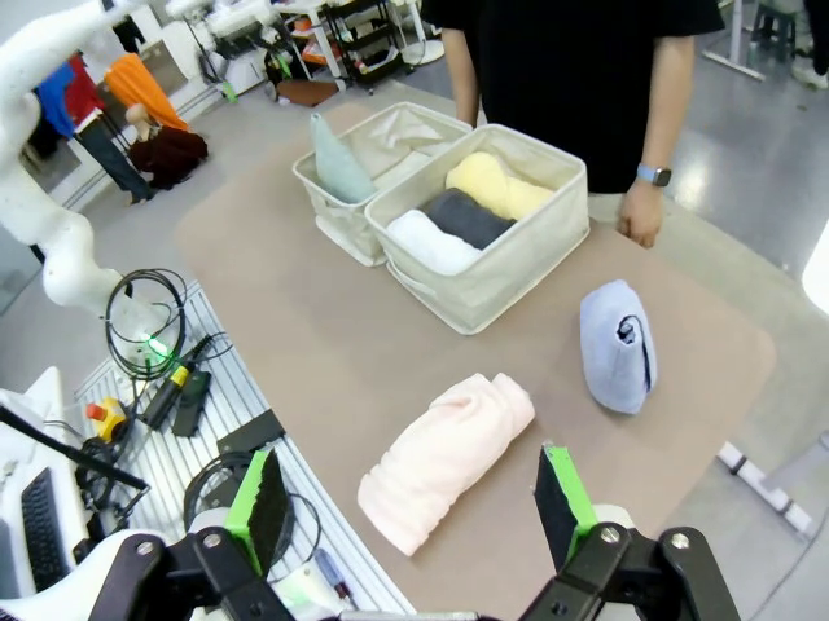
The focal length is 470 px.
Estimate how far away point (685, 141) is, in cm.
204.3
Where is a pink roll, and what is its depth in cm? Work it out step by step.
Pixel: (447, 449)
Edges: (376, 528), (510, 378)
Size in the image = sqrt((510 - 376)^2 + (528 - 378)^2) = 201 px
Real size: about 23.7 cm
Depth = focal length * real size / size in the image = 470 * 23.7 / 201 = 55.4 cm
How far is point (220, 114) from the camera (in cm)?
363.3
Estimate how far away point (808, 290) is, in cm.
56.4
